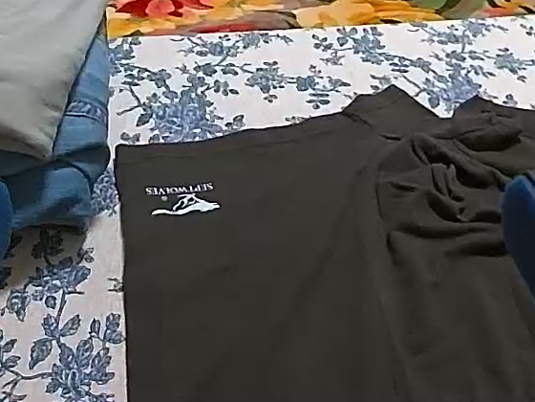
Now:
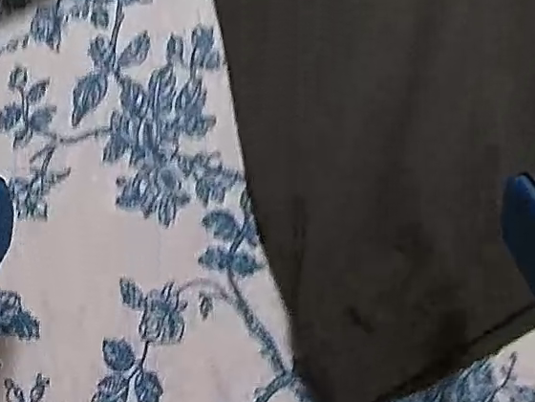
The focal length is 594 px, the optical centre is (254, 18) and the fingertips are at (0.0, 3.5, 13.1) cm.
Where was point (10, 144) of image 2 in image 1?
out of view
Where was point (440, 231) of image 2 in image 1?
out of view
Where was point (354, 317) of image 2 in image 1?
out of view
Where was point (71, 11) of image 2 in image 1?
[32, 295]
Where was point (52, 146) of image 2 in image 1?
[16, 380]
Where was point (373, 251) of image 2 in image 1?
out of view
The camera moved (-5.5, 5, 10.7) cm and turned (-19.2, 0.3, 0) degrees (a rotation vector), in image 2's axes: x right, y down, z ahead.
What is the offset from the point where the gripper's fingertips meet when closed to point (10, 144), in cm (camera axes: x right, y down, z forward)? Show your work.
Same point in image 1: out of view, so can't triangulate
Estimated depth ≈ 15.9 cm
Right of the camera ≈ -7.0 cm
Down from the camera ≈ 3.6 cm
From the fingertips = (right, down, depth) − fingertips = (-7.0, 3.6, 15.9) − (0.0, 3.5, 13.1) = (-7.0, 0.1, 2.8) cm
If I closed now, would that point be between the fingertips? no
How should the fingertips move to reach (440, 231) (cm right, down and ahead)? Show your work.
Same point in image 1: out of view, so can't triangulate
Estimated depth ≈ 14.1 cm
Right of the camera ≈ 4.8 cm
Down from the camera ≈ 5.5 cm
From the fingertips = (right, down, depth) − fingertips = (4.8, 5.5, 14.1) − (0.0, 3.5, 13.1) = (4.8, 2.0, 1.0) cm
If I closed now, would that point be between the fingertips? no
